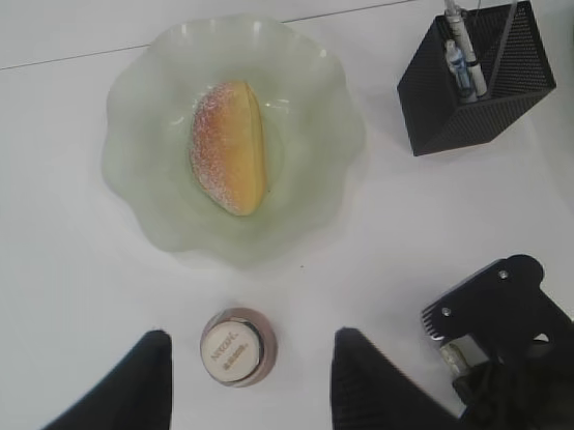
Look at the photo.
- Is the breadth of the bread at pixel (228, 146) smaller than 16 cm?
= yes
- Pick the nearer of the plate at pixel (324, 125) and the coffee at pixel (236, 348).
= coffee
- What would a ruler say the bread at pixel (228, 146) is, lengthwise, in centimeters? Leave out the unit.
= 11.3
